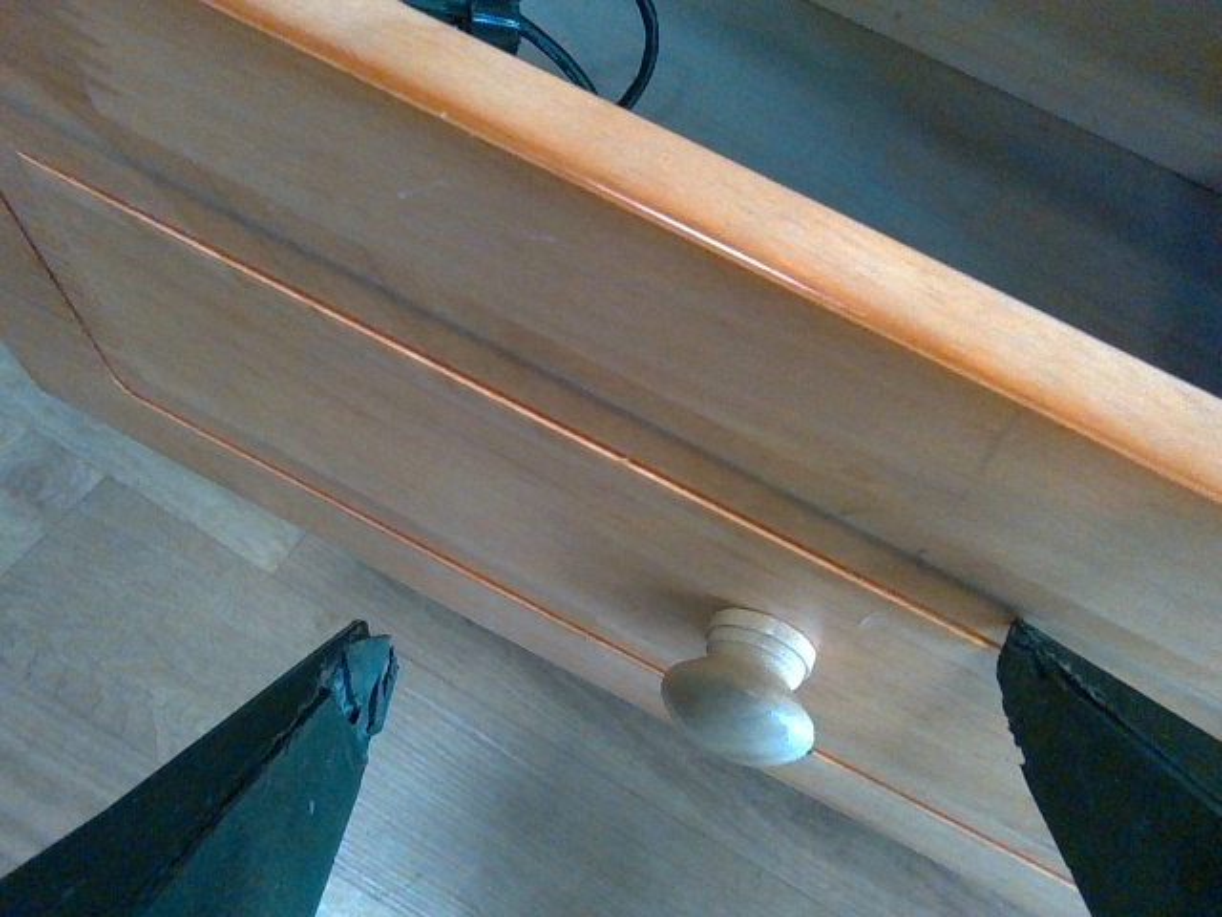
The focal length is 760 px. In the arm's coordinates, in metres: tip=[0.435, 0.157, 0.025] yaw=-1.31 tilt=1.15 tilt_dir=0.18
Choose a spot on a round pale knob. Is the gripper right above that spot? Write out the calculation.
Round pale knob: pixel (732, 698)
Spot straight below the gripper: (494, 909)
Offset right in the image ≈ 0.012 m
Offset up in the image ≈ -0.003 m
Image right, in the arm's axes = (cos(yaw), sin(yaw)) = (cos(-1.31), sin(-1.31)) = (0.258, -0.966)
Image up, in the arm's axes = (-sin(yaw), cos(yaw)) = (0.966, 0.258)
Move = offset right · image right + offset up · image up = 0.012 · (0.258, -0.966) + (-0.003) · (0.966, 0.258) = (0.000, -0.012) m
Target = tip + move = (0.435, 0.157) + (0.000, -0.012) = (0.435, 0.145) m
Distance to move = √(0.000² + (-0.012)²) = 0.012 m
Lined up (within 0.02 m)? 0.012 < 0.02, so yes
